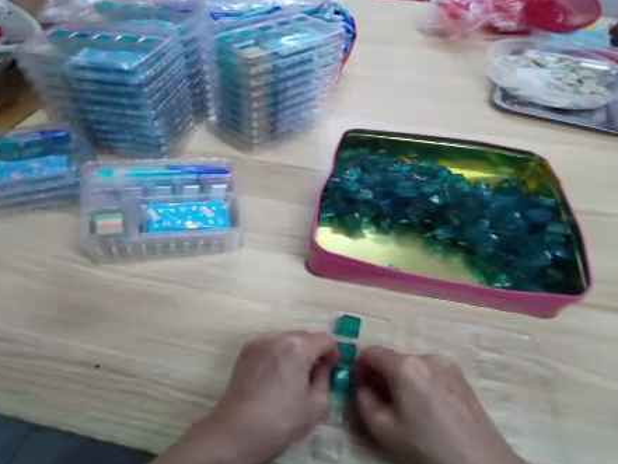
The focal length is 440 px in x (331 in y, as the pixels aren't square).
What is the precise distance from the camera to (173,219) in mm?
407

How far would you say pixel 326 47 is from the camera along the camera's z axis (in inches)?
18.71

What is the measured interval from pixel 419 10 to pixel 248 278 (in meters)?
0.874

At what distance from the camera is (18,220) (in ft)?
1.490

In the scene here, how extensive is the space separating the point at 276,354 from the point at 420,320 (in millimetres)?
163

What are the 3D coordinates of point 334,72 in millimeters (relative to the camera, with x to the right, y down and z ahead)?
(34, -267, 525)

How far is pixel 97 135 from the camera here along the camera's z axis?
1.626 ft

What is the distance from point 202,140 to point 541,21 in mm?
752

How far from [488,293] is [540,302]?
0.144 feet

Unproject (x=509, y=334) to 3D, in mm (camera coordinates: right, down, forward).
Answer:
(174, 114, 437)

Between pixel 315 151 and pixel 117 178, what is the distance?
0.275m

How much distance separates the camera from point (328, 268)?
439 mm

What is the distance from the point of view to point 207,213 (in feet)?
1.376

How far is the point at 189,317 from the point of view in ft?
1.348

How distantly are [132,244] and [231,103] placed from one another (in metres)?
0.253

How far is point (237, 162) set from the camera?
556 mm

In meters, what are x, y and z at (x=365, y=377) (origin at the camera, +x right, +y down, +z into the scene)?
(0.039, 0.137, 0.363)

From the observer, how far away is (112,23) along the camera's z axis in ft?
1.495
